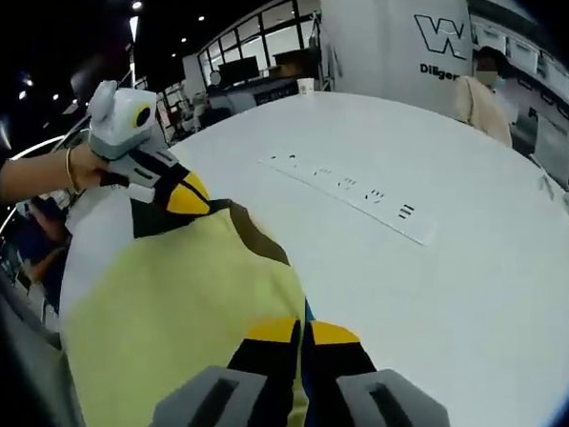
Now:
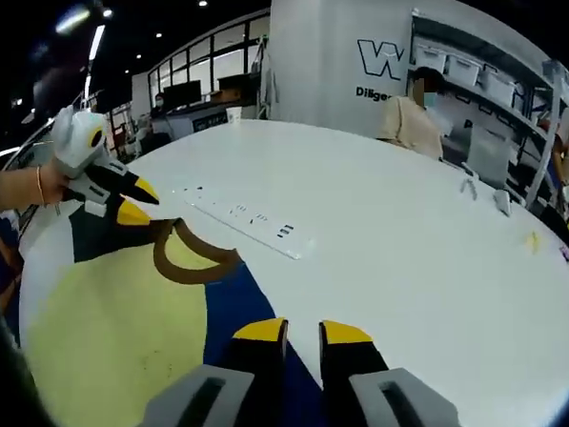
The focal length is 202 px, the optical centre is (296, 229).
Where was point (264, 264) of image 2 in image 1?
[392, 248]
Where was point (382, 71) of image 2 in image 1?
[444, 48]
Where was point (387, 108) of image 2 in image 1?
[457, 88]
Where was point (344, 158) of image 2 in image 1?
[437, 137]
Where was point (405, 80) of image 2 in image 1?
[470, 59]
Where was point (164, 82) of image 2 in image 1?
[216, 61]
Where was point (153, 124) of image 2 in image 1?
[211, 100]
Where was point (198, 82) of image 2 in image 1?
[254, 58]
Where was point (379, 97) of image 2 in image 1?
[444, 76]
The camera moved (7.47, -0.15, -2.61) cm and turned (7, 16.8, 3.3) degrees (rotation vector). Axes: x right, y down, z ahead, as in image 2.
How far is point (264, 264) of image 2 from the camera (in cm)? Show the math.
In image 1: (392, 248)
Lens distortion: too large to triangulate
Depth by eye ≈ 21.9 cm
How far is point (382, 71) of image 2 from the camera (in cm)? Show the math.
In image 1: (444, 48)
Lens distortion: too large to triangulate
Depth by eye ≈ 155.6 cm
